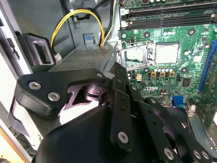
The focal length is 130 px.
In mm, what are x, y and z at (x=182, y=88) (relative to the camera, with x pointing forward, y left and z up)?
(295, -164, -19)

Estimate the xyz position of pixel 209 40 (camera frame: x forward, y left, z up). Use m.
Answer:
(0.233, -0.179, 0.069)

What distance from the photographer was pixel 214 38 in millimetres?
230

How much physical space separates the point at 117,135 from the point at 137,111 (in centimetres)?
4.1

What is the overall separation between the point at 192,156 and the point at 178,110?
199mm

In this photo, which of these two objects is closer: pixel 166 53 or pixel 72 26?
pixel 166 53

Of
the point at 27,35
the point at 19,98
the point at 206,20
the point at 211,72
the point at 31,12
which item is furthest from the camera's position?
the point at 211,72

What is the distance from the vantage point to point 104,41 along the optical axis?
0.265 m

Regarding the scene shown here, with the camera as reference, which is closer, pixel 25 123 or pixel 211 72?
pixel 25 123

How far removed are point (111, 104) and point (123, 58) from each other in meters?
0.211

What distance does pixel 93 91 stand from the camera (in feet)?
0.377

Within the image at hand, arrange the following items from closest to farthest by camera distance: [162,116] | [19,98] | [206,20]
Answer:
[19,98], [162,116], [206,20]

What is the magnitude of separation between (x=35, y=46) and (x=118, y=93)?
114mm

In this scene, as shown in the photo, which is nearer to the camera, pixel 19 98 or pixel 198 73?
pixel 19 98

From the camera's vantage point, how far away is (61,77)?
3.58 inches

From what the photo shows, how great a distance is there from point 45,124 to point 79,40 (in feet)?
0.830

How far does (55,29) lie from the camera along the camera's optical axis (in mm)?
202

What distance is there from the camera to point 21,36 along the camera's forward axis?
0.471 ft

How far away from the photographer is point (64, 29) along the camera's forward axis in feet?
0.865

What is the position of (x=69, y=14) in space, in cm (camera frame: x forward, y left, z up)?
(19.4, 5.6, 9.6)

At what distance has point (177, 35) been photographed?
24.0 centimetres

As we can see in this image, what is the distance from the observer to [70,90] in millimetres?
93

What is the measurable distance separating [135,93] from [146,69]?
0.585ft
